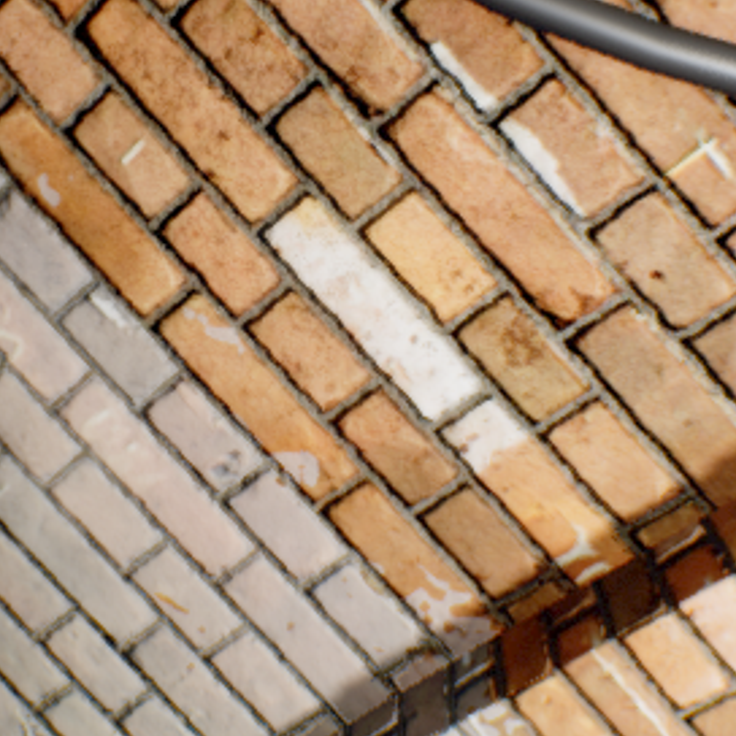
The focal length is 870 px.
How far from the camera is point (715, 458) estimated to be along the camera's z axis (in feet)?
3.43

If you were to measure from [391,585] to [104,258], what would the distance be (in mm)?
546

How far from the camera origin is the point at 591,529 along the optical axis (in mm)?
1096

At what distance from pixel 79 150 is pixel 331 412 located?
0.44m

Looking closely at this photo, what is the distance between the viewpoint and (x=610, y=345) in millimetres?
1001

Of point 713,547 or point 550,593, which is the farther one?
point 550,593

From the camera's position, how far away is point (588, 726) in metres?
1.08

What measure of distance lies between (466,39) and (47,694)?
41.9 inches

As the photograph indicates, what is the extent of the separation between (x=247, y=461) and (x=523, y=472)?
1.09 feet

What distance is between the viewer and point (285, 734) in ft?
4.16

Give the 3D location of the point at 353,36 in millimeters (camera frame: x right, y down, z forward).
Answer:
(-17, -355, 885)

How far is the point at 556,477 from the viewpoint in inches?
42.3

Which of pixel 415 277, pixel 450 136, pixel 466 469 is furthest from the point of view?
pixel 466 469

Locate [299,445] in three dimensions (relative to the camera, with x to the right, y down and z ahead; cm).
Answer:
(-9, 9, 109)

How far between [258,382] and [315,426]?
87mm

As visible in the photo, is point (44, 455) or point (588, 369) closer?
point (588, 369)

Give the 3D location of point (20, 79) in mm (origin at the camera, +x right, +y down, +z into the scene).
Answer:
(-409, -338, 935)

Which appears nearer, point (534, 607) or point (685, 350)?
point (685, 350)

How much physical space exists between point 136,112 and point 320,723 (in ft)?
2.77

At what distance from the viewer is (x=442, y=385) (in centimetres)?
104

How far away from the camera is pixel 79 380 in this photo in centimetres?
108

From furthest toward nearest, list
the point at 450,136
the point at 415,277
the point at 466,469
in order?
the point at 466,469, the point at 415,277, the point at 450,136

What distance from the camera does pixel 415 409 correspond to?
3.47ft
